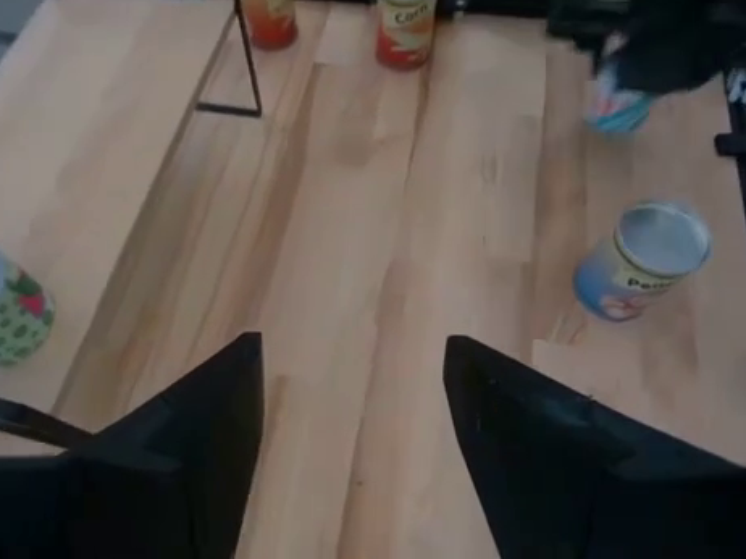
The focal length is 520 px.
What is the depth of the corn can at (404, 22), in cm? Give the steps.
True size: about 6.1 cm
Edge pixels: (380, 22), (433, 23)
Size in pixels = sqrt((433 - 380)^2 + (23 - 22)^2) = 53 px
Distance = focal length * true size / size in pixels = 520 * 6.1 / 53 = 59.8 cm
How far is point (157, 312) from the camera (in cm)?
51.7
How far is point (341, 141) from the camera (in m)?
0.600
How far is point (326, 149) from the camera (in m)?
0.597
